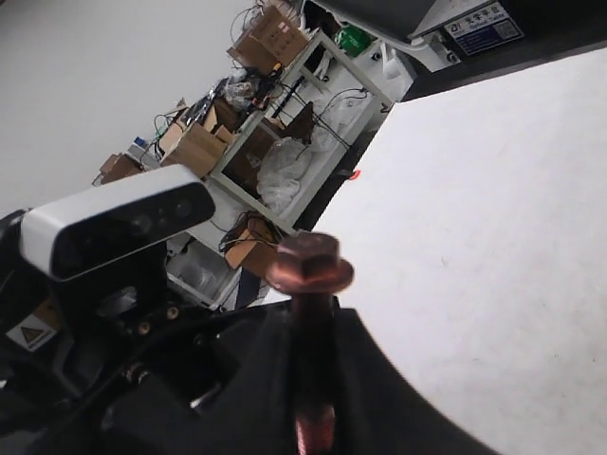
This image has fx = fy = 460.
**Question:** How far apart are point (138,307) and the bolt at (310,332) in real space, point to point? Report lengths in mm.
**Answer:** Looks like 142 mm.

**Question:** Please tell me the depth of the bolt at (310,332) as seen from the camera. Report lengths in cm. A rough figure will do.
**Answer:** Estimated at 10 cm.

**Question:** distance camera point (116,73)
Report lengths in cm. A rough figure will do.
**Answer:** Estimated at 328 cm.

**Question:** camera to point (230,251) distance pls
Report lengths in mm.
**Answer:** 2518 mm.

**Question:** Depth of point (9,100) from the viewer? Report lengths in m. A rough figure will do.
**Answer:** Roughly 3.08 m.

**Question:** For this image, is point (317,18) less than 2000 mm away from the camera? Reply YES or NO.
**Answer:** NO

